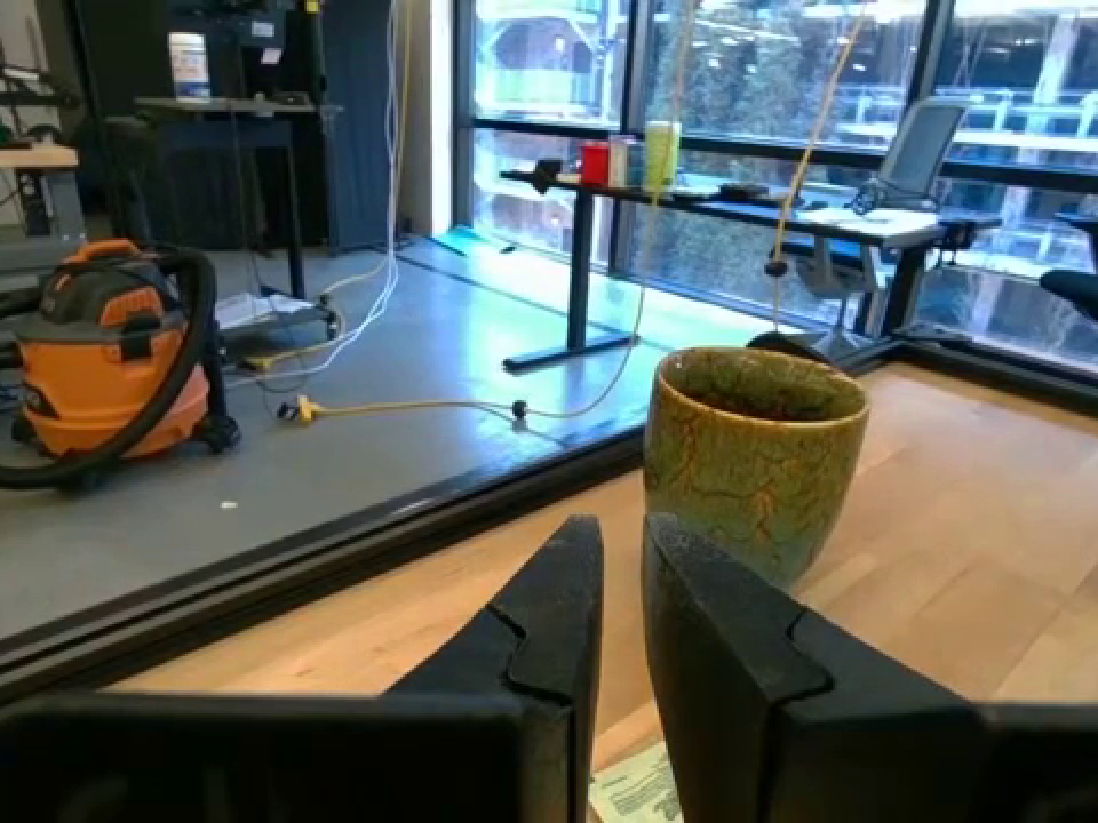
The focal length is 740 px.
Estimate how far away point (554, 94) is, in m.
4.648
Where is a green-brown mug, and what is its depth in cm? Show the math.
Location: (776, 460)
Edges: (645, 435), (847, 486)
Size in pixels = √((847 − 645)² + (486 − 435)²) = 208 px
Actual size ≈ 9.4 cm
Distance from the camera = focal length × actual size ÷ size in pixels = 740 × 9.4 ÷ 208 = 33.4 cm
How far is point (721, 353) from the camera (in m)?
0.391
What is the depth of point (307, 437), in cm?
259.1
